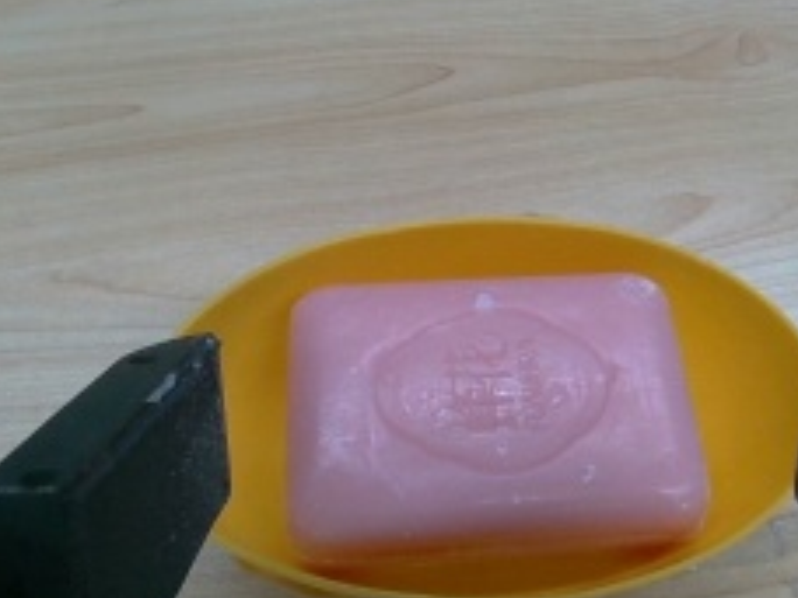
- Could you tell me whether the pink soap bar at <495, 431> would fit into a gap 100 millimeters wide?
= Yes
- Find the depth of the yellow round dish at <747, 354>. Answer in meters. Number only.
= 0.15
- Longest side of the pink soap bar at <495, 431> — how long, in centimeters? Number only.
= 7
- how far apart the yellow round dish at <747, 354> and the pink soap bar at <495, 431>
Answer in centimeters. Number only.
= 6
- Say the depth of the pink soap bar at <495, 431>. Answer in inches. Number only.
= 5
